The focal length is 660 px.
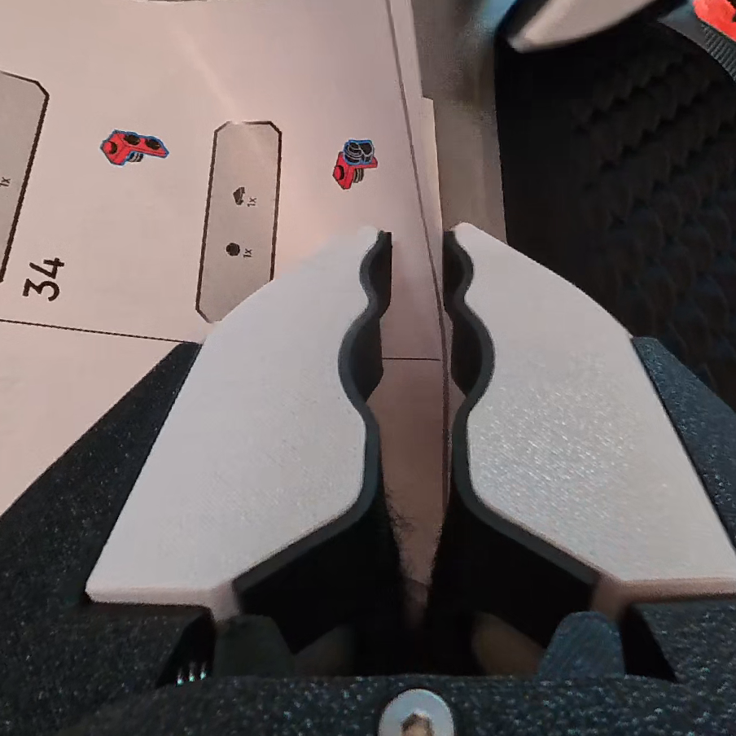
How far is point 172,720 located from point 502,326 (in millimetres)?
63

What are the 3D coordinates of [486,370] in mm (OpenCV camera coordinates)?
(17, -1, 90)

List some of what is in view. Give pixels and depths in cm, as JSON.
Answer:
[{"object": "open instruction booklet", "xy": [144, 81], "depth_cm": 16.5}]

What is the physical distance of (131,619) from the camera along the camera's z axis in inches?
2.68

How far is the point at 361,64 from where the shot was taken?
195mm

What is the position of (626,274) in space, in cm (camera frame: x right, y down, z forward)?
(7.9, -3.0, 19.0)

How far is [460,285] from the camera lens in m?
0.108

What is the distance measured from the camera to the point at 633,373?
0.286ft

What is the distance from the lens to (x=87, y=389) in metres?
0.140

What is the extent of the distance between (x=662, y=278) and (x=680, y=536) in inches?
5.82

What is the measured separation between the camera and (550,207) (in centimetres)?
19.2

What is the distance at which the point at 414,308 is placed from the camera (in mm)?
176

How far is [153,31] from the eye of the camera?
171 mm
